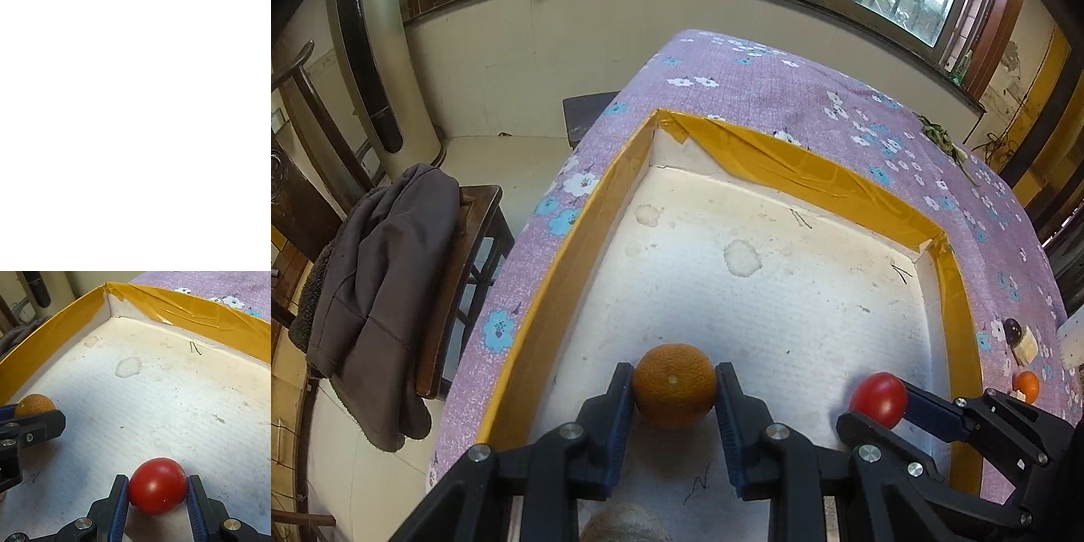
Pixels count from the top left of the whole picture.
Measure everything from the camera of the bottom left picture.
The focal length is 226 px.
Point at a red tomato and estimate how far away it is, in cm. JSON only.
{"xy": [158, 485], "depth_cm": 10.2}
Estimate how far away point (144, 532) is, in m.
0.117
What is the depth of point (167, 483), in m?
0.102
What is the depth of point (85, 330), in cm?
20.4
